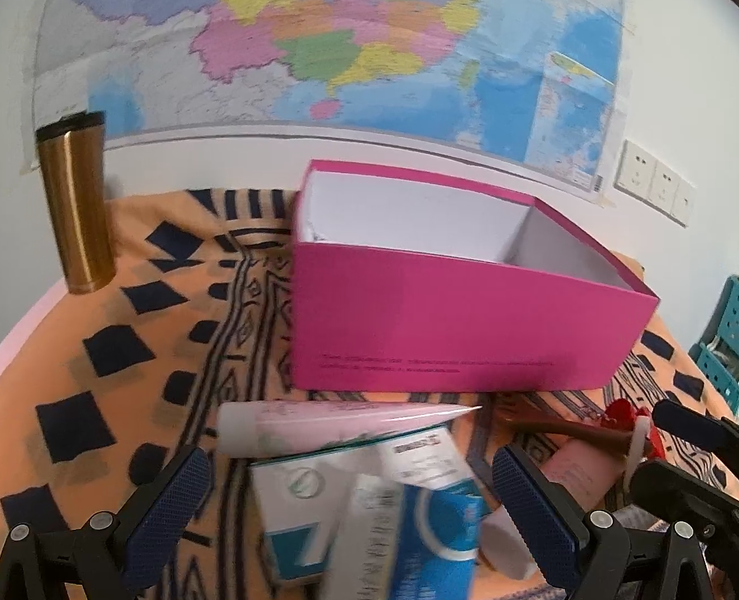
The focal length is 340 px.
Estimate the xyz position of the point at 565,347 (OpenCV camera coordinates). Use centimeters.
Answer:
(14.1, 2.9, 21.8)

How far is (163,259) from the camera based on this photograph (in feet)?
1.211

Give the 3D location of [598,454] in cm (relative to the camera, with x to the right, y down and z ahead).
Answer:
(16.1, 10.0, 18.2)

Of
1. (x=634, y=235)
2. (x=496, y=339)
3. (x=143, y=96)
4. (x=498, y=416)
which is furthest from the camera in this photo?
(x=634, y=235)

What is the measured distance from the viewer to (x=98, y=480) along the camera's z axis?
132 millimetres

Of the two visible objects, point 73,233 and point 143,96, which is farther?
point 143,96

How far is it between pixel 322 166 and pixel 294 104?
100 mm

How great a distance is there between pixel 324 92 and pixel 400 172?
0.451ft

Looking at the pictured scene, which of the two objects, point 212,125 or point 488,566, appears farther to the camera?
point 212,125

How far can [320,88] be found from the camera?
356 mm

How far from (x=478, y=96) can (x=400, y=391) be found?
374 millimetres

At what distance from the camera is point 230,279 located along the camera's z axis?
0.335m

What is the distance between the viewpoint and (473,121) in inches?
15.26

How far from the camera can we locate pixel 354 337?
197 mm

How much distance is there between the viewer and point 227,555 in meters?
0.121

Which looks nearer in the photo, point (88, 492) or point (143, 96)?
point (88, 492)

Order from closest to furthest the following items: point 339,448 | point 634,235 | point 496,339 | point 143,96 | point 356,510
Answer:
point 356,510 → point 339,448 → point 496,339 → point 143,96 → point 634,235

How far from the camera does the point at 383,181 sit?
1.226 feet

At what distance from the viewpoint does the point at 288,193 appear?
39.7 centimetres

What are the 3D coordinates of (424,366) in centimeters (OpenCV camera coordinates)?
(3.5, 4.2, 21.4)

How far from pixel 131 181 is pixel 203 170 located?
0.114m

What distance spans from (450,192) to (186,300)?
0.309 m

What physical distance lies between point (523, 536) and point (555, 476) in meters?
0.116
